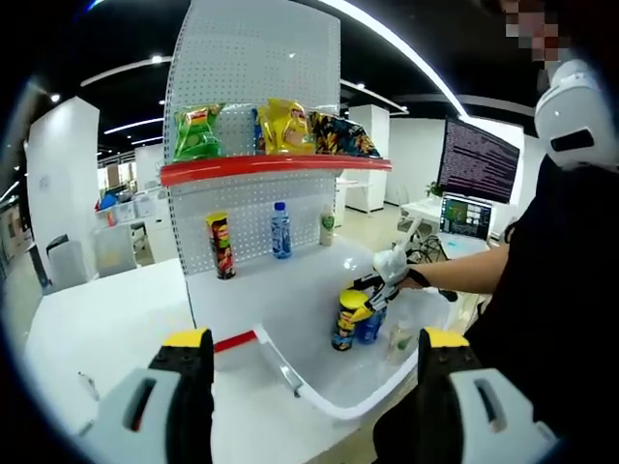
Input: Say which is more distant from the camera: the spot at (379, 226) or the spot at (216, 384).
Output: the spot at (379, 226)
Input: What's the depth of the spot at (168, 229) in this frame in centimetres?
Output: 200 cm
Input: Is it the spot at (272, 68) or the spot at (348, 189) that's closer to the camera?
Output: the spot at (272, 68)
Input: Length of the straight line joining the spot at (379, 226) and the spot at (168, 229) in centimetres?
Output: 357 cm
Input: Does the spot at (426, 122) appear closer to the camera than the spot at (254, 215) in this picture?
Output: no
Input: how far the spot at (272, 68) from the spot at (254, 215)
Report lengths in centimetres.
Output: 58 cm
